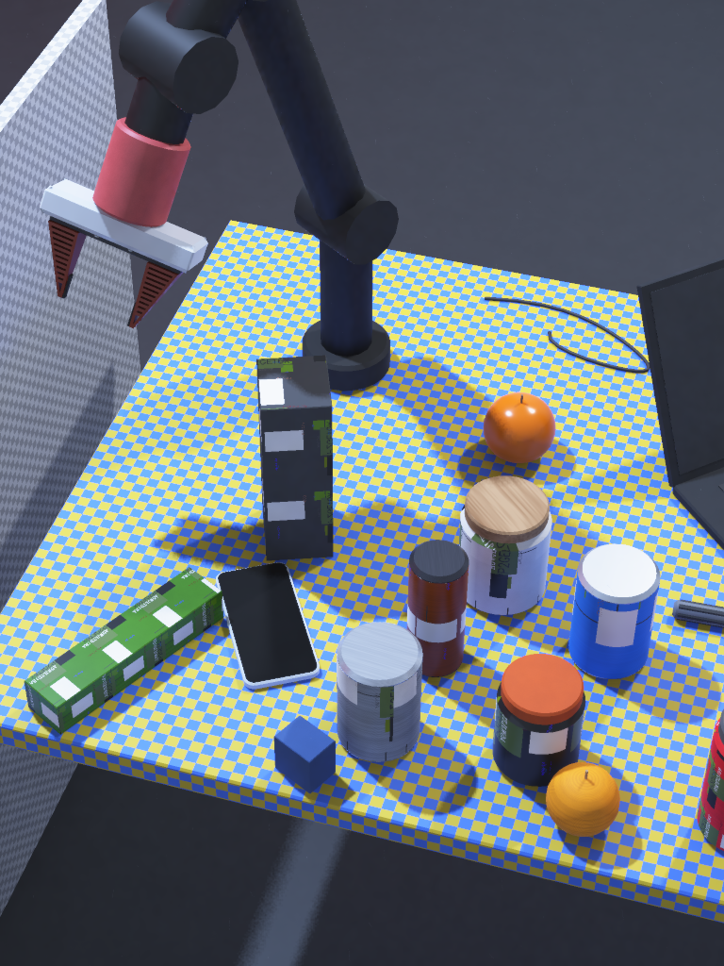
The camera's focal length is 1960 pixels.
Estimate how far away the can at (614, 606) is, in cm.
184.2
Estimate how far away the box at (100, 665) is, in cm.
182.6
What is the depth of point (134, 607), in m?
1.815
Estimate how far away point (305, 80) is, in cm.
180.2
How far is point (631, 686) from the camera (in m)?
1.800
